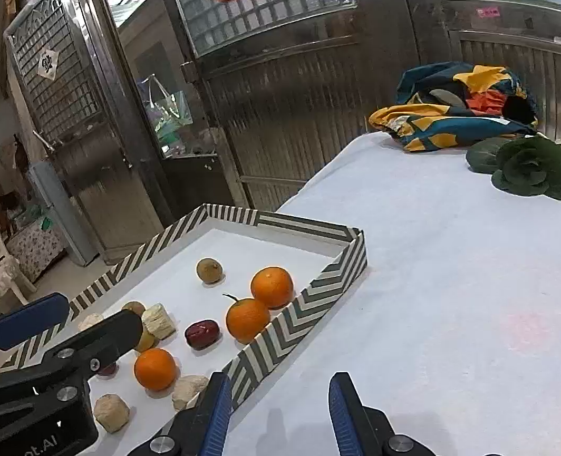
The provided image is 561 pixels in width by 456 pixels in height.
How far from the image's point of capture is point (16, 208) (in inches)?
145.78

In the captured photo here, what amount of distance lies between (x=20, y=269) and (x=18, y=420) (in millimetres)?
3415

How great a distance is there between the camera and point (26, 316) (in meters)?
0.137

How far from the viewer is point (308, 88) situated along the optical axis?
0.846 m

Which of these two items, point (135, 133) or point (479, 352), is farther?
point (135, 133)

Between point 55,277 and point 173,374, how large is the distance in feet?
10.185

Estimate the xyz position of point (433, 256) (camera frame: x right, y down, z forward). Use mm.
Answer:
(136, 21, 267)

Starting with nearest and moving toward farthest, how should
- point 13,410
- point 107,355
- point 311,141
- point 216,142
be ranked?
point 13,410 → point 107,355 → point 311,141 → point 216,142

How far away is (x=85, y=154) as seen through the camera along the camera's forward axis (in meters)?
1.821

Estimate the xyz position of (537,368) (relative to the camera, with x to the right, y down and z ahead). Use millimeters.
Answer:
(168, 78, 147)

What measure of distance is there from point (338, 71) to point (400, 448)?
2.756ft

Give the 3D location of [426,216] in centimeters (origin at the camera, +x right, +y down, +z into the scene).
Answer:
(15.6, -1.8, 32.6)

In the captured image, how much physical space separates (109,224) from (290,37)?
1902 mm

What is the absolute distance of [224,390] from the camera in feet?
0.328

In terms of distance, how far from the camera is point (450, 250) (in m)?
0.270

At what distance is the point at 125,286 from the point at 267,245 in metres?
0.167

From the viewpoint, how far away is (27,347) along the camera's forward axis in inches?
9.76

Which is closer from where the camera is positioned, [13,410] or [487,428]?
[13,410]

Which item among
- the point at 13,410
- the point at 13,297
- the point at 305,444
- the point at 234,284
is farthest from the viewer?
the point at 13,297

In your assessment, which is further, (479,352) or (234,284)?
(234,284)

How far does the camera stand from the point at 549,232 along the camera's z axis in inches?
10.03

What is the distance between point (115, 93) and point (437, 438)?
1.991 metres

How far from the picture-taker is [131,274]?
341mm
